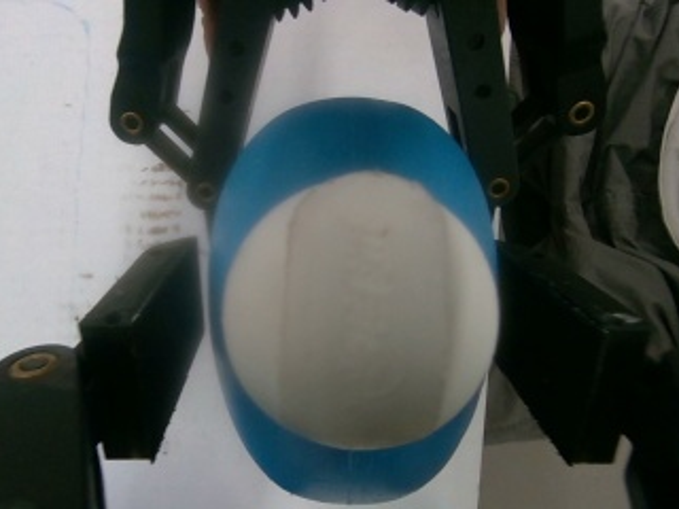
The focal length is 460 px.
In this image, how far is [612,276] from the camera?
1.411 feet

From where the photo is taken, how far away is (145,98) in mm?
96

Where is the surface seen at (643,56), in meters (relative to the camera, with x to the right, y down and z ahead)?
(0.276, -0.181, 0.446)

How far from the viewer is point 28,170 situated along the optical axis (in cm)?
31.4

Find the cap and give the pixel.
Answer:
(359, 308)

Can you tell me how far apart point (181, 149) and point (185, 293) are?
0.128 ft

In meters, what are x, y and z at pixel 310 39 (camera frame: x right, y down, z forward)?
(-0.021, -0.154, 0.327)

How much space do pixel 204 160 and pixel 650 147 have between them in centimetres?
46.6

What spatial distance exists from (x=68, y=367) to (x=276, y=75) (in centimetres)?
29.8

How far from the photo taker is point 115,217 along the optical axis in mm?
317

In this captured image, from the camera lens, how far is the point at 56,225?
0.32 m

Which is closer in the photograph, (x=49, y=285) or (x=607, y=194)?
(x=49, y=285)

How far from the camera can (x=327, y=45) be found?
32.8 cm

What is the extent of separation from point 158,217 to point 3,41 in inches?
6.90

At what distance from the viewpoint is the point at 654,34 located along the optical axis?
44.6cm

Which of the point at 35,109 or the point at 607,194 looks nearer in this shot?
the point at 35,109

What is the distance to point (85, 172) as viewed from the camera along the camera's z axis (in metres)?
0.32
